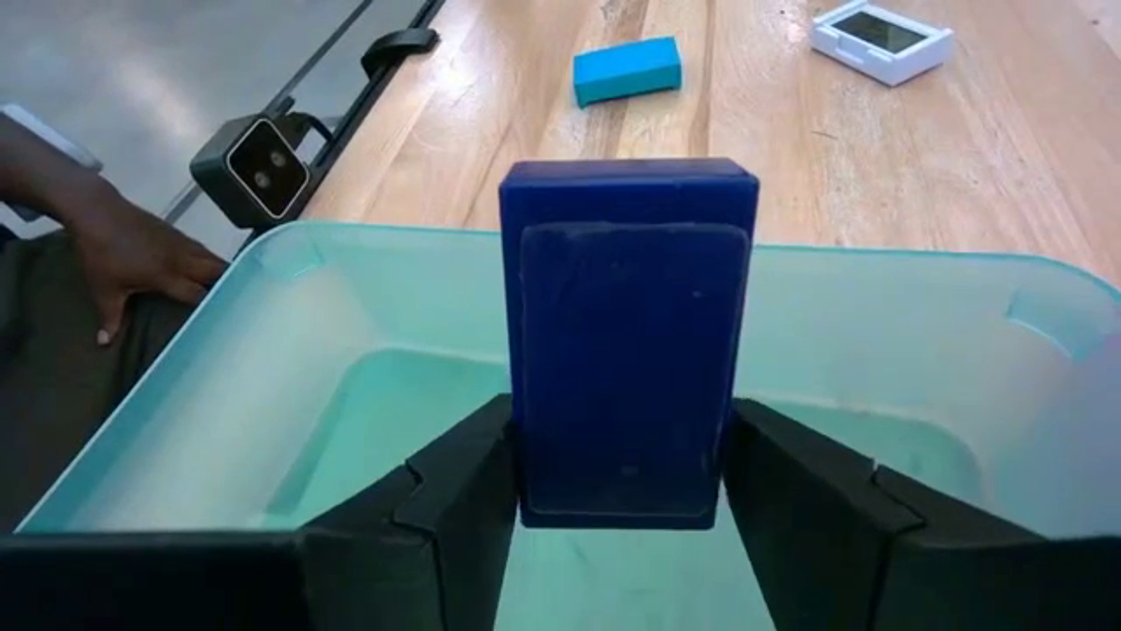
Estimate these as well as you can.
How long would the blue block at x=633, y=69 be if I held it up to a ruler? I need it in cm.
6.0 cm.
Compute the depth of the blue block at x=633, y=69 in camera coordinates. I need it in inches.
12.6 in.
